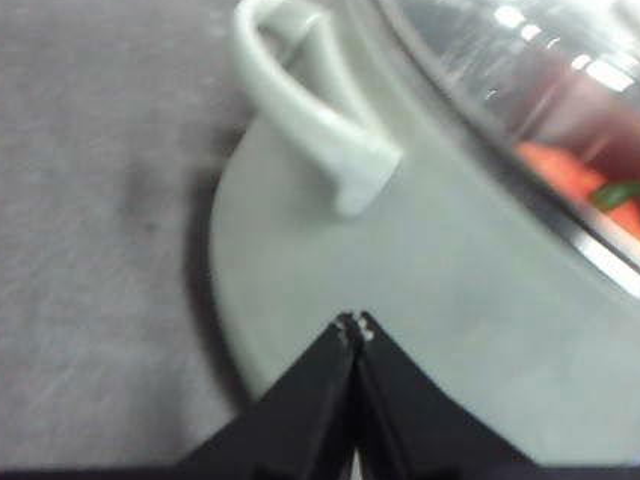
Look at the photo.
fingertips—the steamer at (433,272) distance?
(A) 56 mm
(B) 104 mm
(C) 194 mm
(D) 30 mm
(A) 56 mm
